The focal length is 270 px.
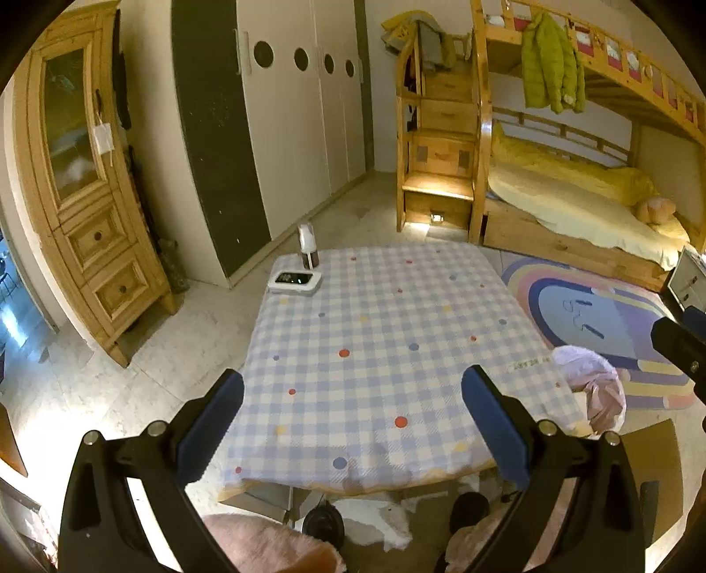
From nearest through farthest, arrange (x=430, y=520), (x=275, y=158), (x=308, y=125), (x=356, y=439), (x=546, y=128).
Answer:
(x=356, y=439), (x=430, y=520), (x=275, y=158), (x=308, y=125), (x=546, y=128)

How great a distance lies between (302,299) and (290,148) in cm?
128.1

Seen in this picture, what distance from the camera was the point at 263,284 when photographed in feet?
4.08

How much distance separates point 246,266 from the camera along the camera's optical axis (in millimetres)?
1309

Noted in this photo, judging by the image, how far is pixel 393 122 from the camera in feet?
7.66

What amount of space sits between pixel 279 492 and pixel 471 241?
4.835 feet

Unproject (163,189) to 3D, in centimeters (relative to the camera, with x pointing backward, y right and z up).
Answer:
(-95.7, -86.8, 50.1)

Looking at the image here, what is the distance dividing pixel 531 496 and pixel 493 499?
0.71 m

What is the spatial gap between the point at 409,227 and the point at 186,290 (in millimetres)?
1346

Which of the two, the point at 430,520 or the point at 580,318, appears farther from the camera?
the point at 580,318

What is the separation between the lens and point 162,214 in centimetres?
106.2

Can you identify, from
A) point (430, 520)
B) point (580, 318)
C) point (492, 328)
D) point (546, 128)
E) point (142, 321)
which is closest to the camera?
point (492, 328)

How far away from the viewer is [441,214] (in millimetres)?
1534

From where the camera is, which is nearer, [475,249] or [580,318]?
[475,249]

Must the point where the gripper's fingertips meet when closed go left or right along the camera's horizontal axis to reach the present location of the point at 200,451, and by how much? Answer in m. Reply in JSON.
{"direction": "left", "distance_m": 0.049}

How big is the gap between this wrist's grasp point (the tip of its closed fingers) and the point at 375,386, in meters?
0.21

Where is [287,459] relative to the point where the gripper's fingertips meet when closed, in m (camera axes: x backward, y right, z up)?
(-0.127, -0.071, -0.145)

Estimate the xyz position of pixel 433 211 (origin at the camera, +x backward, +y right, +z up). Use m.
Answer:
(-1.546, 0.497, 0.525)

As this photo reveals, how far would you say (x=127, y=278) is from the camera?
2.690 feet

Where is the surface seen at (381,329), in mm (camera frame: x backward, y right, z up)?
(-406, 44, -48)

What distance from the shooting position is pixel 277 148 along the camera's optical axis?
1273 mm

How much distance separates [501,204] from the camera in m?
1.20

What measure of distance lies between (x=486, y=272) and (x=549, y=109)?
260.1cm

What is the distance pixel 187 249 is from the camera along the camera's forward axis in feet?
3.81

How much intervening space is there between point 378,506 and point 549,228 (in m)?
1.47

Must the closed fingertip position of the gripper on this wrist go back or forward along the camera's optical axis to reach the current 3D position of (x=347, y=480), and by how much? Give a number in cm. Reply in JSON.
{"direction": "forward", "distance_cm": 10.8}

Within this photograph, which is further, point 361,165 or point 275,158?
point 361,165
